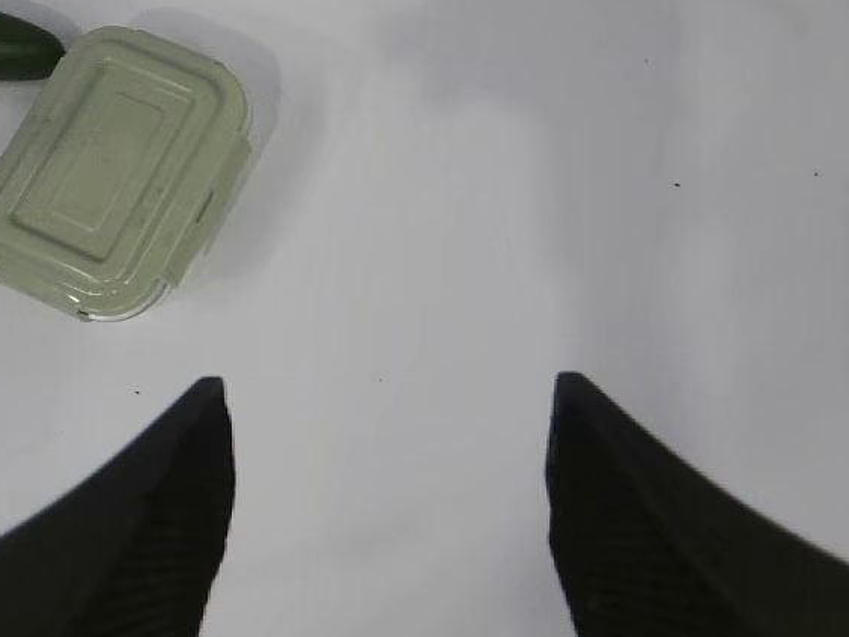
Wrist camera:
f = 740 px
Find the true width of the lunch box. [cm] Number only.
10.8
